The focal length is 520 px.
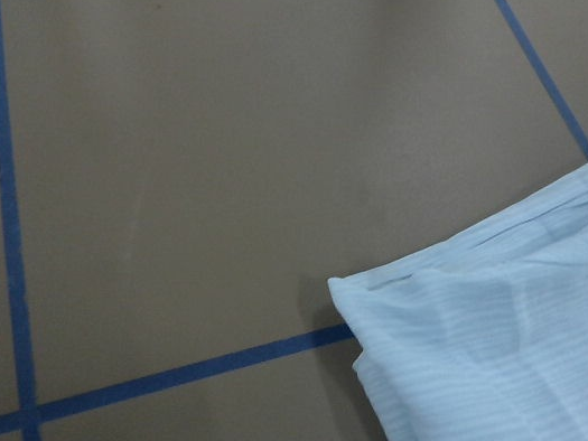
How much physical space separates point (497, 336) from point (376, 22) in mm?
261

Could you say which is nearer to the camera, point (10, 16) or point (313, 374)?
point (313, 374)

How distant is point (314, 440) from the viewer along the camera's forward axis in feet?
0.935

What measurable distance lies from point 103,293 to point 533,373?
25.9 centimetres

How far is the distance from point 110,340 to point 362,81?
0.252 meters

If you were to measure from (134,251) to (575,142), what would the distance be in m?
0.321

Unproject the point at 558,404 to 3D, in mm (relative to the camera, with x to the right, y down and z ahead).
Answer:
(152, 106, 291)

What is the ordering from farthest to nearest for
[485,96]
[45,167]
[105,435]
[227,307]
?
[485,96] → [45,167] → [227,307] → [105,435]

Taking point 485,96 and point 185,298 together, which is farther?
point 485,96

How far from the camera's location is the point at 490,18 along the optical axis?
429 millimetres

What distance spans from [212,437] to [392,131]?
23.6cm

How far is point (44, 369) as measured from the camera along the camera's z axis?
0.296 meters

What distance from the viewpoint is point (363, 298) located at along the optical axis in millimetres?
313

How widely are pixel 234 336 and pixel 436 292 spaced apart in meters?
0.126

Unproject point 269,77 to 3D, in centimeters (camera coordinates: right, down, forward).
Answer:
(-1.8, -10.6, 39.1)

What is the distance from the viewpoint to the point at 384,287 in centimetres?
32.1

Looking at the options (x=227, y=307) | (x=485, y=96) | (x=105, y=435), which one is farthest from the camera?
(x=485, y=96)

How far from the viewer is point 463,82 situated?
39.9 centimetres

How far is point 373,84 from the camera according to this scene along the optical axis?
15.50 inches

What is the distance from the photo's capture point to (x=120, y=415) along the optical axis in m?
0.288

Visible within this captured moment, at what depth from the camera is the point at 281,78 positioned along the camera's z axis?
392mm

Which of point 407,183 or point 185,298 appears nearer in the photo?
point 185,298

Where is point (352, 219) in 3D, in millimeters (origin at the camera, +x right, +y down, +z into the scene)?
(39, 0, 345)
